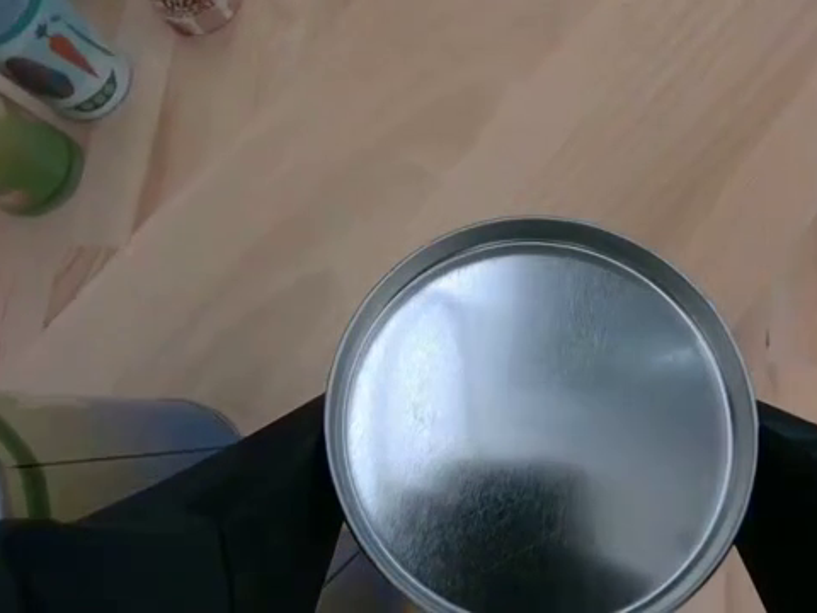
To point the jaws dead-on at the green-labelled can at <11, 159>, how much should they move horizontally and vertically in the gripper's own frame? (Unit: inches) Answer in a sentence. To line the gripper up with the green-labelled can at <11, 159> in its own frame, it should move 11.7 inches to the left and 1.0 inches up.
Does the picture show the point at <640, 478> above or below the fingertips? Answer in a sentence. In the picture, the point at <640, 478> is below the fingertips.
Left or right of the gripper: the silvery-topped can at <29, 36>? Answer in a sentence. The silvery-topped can at <29, 36> is positioned to the gripper's left.
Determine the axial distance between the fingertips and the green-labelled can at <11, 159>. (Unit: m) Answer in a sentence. Ignoring sideways offset, the green-labelled can at <11, 159> is ahead of the fingertips along the tool axis by 0.248 meters.
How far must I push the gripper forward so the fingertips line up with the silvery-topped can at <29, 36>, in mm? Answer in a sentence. Measured along the approach axis, the fingertips are short of the silvery-topped can at <29, 36> by 258 millimeters.
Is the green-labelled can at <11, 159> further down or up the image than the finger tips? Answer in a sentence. The green-labelled can at <11, 159> is further up in the image.
